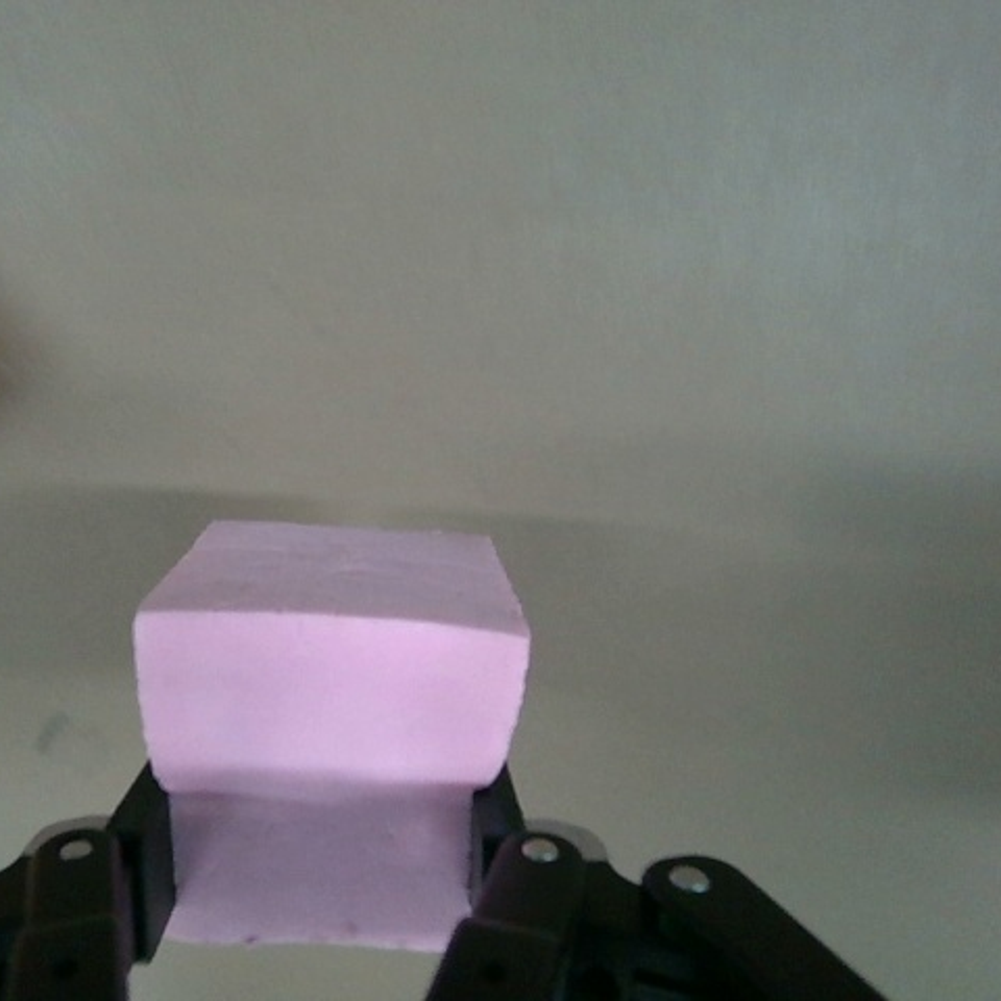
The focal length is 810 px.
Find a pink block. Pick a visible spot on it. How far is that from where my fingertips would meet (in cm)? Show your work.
Where the fingertips would meet: pixel (329, 815), depth ~ 16.4 cm
Pink block: pixel (334, 672), depth ~ 12.8 cm
Ahead = object depth - fingertip depth = 12.8 - 16.4 = -3.6 cm
Right of the fingertips ~ 0.3 cm
Down from the fingertips ~ -3.6 cm
Distance = sqrt(ahead**2 + right**2 + down**2) = sqrt((-3.6)**2 + 0.3**2 + (-3.6)**2) = 5.1 cm
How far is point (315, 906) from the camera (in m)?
0.14
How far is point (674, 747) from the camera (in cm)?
31.5
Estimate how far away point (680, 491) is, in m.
0.29
